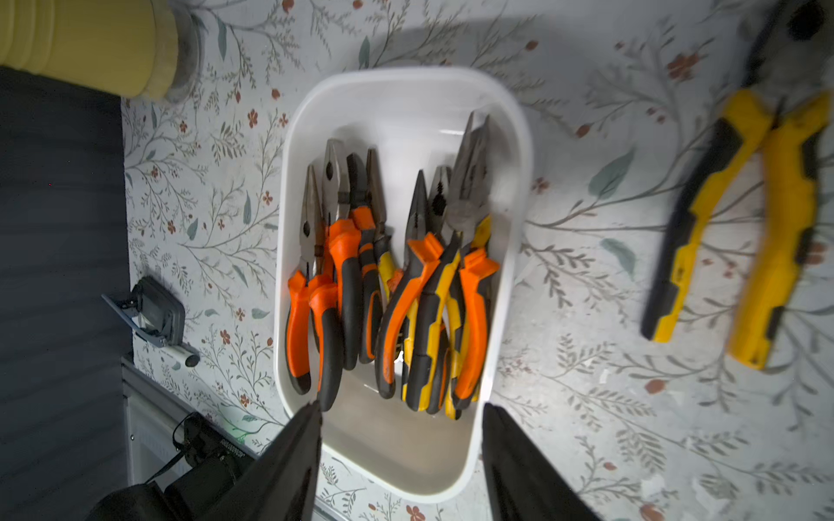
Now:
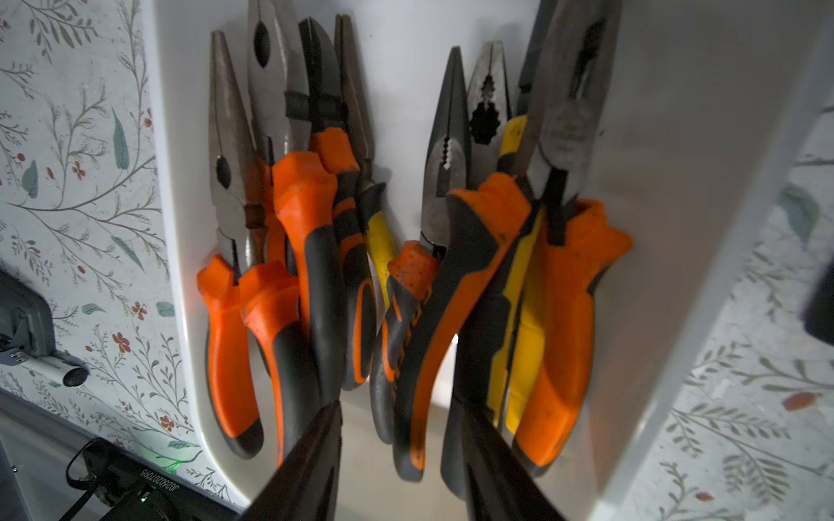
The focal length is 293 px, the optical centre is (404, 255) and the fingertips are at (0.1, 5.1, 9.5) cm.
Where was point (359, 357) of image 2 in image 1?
[370, 339]
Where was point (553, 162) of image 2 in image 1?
[454, 227]
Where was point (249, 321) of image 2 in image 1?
[311, 303]
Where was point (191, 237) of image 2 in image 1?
[288, 261]
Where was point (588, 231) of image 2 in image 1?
[475, 261]
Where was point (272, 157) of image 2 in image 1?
[329, 222]
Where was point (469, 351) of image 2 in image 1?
[418, 323]
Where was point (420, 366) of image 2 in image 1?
[389, 327]
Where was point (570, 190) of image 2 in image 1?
[465, 240]
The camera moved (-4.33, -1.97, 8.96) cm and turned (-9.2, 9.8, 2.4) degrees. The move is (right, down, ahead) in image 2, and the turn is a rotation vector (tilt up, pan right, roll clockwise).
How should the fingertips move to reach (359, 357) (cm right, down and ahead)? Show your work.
In image 1: (370, 339)
Lens distortion: small
Corrected for the turn = (370, 339) rotated by (9.2, -9.8, -2.4) degrees = (322, 294)
Shift in y = 294 - 357 = -63 px
Pixels from centre = 294 - 255 = 39 px
Depth = (focal length × move down - pixels from centre × move ahead) / shift = (293 × (-1.97) - 39 × 8.96) / (-63) = (-577.21 - 349.44) / (-63) = -926.65 / (-63) = 14.7 cm
Right of the camera ≈ -2.3 cm
Down from the camera ≈ 4.8 cm
From the fingertips = (right, down, depth) - fingertips = (-2.3, 4.8, 14.7) - (0.1, 5.1, 9.5) = (-2.4, -0.3, 5.2) cm
Between the fingers? no
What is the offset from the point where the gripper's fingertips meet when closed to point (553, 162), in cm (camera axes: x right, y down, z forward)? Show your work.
In image 1: (454, 227)
Lens distortion: small
Corrected for the turn = (454, 227) rotated by (9.2, -9.8, -2.4) degrees = (402, 178)
Shift in x = 402 - 553 = -151 px
Pixels from centre = 402 - 404 = -2 px
Depth = (focal length × move right - pixels from centre × move ahead) / shift = (293 × (-4.33) - (-2) × 8.96) / (-151) = (-1268.69 - (-17.92)) / (-151) = -1250.77 / (-151) = 8.3 cm
Right of the camera = (x - centre x) × depth / focal length = (553 - 404) × 8.3 / 293 = 4.2 cm
Down from the camera = (y - centre y) × depth / focal length = (162 - 255) × 8.3 / 293 = -2.6 cm
From the fingertips = (right, down, depth) - fingertips = (4.2, -2.6, 8.3) - (0.1, 5.1, 9.5) = (4.1, -7.7, -1.2) cm
Between the fingers? no
